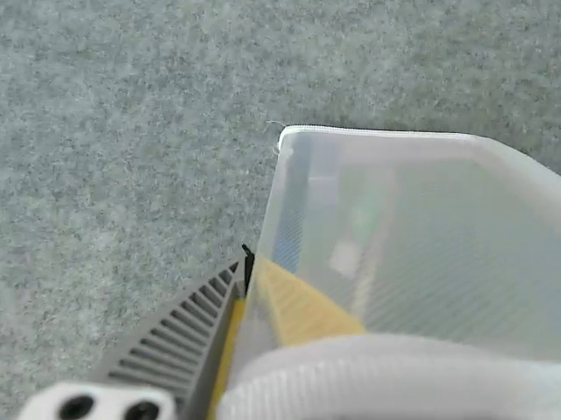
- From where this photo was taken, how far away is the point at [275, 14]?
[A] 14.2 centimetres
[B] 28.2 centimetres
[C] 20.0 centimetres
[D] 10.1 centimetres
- B
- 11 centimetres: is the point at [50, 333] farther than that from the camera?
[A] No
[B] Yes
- B
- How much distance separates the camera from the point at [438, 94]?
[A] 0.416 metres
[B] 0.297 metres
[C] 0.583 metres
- B
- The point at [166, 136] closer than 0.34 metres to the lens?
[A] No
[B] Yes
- B
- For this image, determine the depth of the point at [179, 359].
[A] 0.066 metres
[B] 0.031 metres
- A
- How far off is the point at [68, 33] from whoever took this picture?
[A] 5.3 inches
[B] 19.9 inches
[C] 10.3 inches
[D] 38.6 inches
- C
